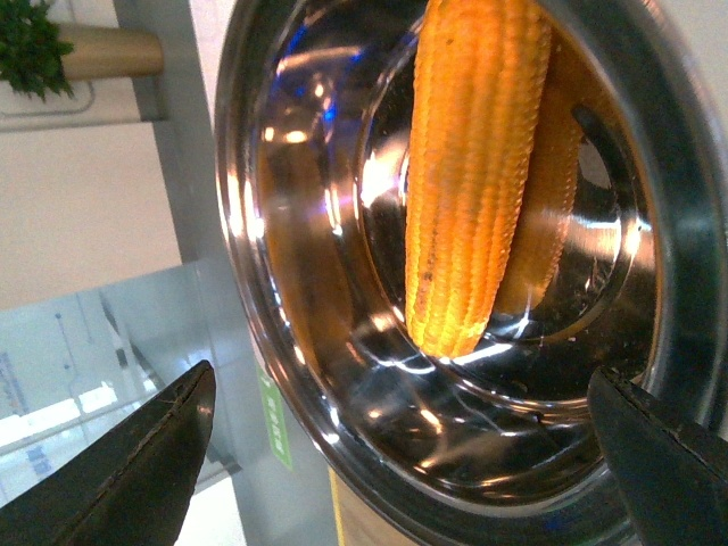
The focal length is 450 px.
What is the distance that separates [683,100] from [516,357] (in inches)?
6.59

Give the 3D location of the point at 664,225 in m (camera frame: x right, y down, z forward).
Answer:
(0.063, -0.011, 0.094)

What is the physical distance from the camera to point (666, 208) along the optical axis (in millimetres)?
92

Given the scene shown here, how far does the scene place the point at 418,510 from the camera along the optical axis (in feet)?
0.63

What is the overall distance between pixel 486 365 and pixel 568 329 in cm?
5.1

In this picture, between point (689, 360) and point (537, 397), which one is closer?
point (689, 360)

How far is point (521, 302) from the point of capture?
0.22m

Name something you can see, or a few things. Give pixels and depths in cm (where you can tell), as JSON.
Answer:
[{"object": "corn", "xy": [478, 171], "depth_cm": 16.6}, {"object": "pot", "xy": [684, 229]}]

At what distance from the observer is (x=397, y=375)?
0.26 metres

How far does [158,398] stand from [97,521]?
0.082ft

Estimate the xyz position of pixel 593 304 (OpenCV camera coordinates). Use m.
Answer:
(0.100, 0.011, 0.198)

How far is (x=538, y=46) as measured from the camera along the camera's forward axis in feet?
0.47

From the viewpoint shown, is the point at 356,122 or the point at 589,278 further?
the point at 356,122

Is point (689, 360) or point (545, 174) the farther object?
point (545, 174)

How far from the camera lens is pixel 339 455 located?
23.2cm

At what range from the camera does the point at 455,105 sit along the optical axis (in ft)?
0.51

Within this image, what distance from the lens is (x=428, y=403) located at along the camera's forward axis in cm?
24.8

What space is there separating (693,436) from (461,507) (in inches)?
4.61
